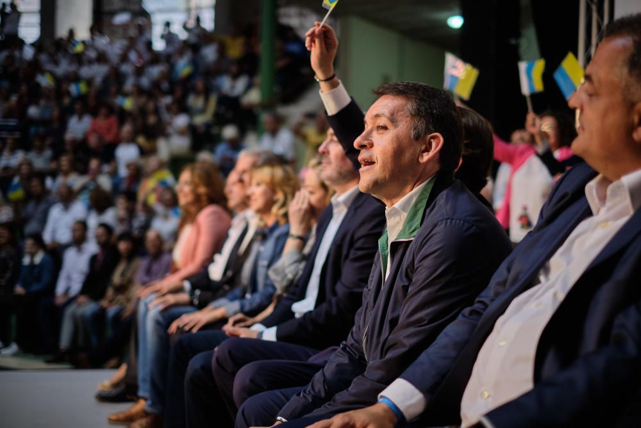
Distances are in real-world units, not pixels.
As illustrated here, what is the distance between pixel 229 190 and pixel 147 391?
3.84 ft

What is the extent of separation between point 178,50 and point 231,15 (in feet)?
9.42

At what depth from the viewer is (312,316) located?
244cm

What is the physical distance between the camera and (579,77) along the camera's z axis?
10.1ft

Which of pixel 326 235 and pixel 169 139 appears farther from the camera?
pixel 169 139

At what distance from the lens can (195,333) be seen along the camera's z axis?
289 cm

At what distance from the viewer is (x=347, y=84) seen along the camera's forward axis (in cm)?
1138

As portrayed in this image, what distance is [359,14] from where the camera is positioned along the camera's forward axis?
11281 mm

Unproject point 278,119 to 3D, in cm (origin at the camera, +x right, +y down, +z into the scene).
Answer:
(-51, -114, 884)

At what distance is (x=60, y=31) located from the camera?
1166 cm

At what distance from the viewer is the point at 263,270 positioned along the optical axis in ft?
10.7

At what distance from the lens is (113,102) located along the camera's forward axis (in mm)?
10953

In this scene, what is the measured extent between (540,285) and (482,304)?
7.5 inches

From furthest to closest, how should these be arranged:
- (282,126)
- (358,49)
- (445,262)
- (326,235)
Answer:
(358,49) → (282,126) → (326,235) → (445,262)

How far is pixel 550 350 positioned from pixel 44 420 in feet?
9.58

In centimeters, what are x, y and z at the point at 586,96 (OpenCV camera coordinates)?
(46, -20, 126)

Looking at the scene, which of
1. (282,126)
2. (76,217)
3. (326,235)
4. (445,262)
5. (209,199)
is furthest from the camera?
(282,126)

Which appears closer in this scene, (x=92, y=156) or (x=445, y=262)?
(x=445, y=262)

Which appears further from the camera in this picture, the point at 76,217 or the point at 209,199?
the point at 76,217

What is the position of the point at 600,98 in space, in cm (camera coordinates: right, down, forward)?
(47, -19, 123)

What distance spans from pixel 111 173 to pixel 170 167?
127 cm

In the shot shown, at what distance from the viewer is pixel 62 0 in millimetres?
12219

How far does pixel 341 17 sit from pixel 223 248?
8211 millimetres
